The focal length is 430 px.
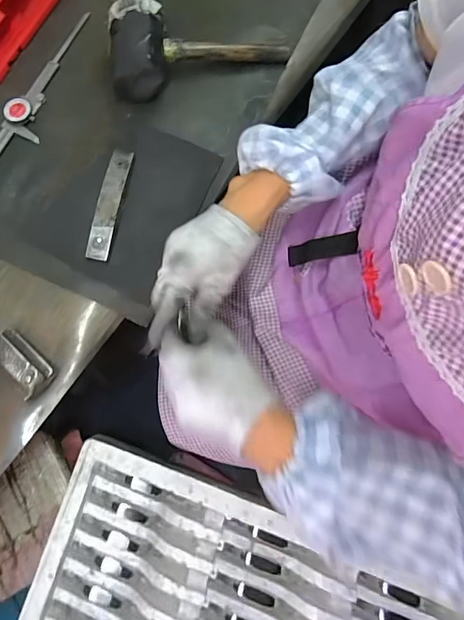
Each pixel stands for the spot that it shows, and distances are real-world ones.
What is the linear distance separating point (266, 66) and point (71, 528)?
66.1cm

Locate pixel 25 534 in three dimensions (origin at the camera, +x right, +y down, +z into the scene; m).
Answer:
(-0.386, 0.398, 0.788)

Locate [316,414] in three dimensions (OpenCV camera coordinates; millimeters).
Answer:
(59, 77, 384)

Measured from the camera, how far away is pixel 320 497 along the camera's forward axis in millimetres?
353

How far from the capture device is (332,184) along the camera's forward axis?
1.315 ft

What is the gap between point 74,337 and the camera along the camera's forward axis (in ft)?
1.527

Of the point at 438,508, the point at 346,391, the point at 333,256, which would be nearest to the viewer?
the point at 438,508

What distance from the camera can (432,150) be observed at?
28.7 centimetres

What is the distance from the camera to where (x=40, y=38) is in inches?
20.09

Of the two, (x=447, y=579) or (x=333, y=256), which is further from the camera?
(x=333, y=256)

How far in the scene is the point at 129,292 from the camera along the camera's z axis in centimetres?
48.8

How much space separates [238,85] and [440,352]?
429 millimetres

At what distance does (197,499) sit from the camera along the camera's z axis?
59.6 cm

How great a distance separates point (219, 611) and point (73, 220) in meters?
0.526

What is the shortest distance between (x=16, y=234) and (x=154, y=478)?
0.364 metres

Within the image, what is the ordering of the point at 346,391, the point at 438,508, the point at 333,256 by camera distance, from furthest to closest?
1. the point at 346,391
2. the point at 333,256
3. the point at 438,508

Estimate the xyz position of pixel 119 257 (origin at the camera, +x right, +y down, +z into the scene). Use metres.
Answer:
(-0.138, -0.067, 0.491)

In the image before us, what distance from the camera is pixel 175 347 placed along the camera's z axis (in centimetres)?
39.1

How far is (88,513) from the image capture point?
1.973ft

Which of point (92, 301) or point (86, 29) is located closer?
point (92, 301)

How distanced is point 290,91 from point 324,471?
461 mm

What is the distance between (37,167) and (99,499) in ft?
1.495

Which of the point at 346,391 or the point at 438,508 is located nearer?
the point at 438,508
